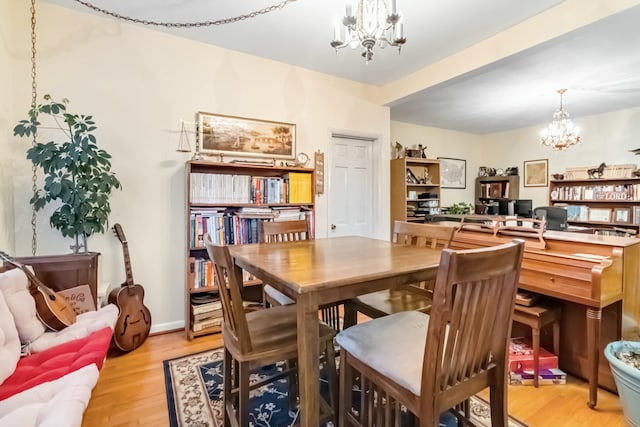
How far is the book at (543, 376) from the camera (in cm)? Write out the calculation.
Edge pixels: (509, 377), (566, 376)
Physical size ≈ 36.5 cm
Size in the image = sqrt((566 - 509)^2 + (377 - 376)^2) = 57 px
Focal length ≈ 320 px
Depth = focal length * physical size / size in the image = 320 * 36.5 / 57 = 204.9 cm
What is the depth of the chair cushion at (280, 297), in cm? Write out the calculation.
Edge pixels: (264, 285), (293, 303)
Physical size ≈ 22.2 cm
Size in the image = sqrt((293 - 264)^2 + (303 - 285)^2) = 34 px
Depth = focal length * physical size / size in the image = 320 * 22.2 / 34 = 208.9 cm
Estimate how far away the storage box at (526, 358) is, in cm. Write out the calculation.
Edge pixels: (508, 357), (558, 357)
Physical size ≈ 32.0 cm
Size in the image = 558 - 508 = 50 px
Depth = focal length * physical size / size in the image = 320 * 32.0 / 50 = 204.8 cm
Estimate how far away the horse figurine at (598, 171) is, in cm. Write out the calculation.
Edge pixels: (588, 174), (606, 166)
Physical size ≈ 32.3 cm
Size in the image = sqrt((606 - 588)^2 + (174 - 166)^2) = 20 px
Depth = focal length * physical size / size in the image = 320 * 32.3 / 20 = 516.8 cm
